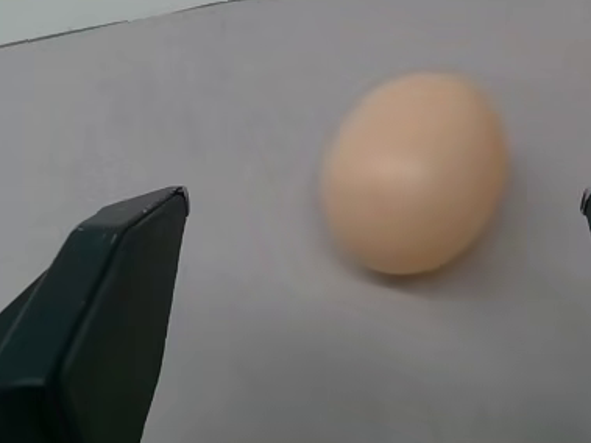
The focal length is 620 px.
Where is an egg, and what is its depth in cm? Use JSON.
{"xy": [417, 172], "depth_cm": 12.9}
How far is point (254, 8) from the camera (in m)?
0.215
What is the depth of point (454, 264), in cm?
14.7
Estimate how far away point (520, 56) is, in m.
0.190
